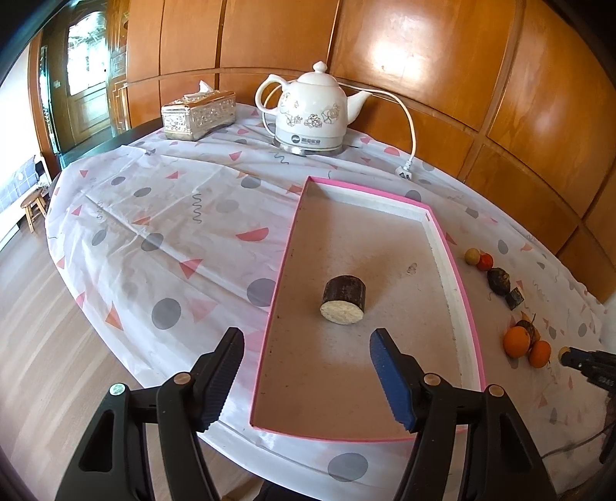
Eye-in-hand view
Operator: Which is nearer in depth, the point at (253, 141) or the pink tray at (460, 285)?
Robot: The pink tray at (460, 285), it seems.
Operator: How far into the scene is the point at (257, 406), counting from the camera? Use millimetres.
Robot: It's roughly 145 mm from the lens.
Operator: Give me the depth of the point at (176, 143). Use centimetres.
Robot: Maybe 42.1 cm.
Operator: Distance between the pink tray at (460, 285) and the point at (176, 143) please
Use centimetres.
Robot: Close to 58.4 cm.
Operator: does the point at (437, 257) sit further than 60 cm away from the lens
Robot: No.
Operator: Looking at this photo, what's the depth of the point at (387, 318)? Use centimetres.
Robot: Depth: 21.0 cm.
